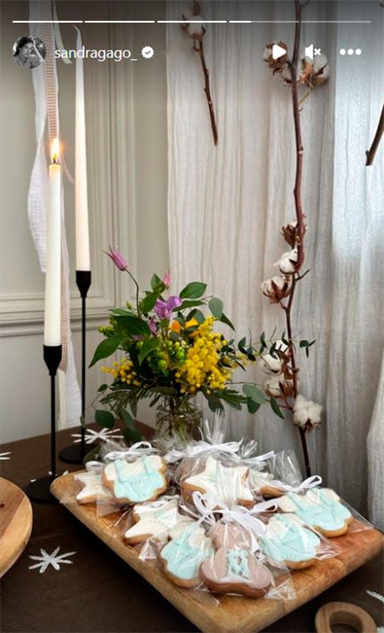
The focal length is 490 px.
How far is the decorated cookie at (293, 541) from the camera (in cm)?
45.1
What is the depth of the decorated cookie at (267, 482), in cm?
55.0
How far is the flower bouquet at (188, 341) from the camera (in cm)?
63.4
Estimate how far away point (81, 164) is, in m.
0.747
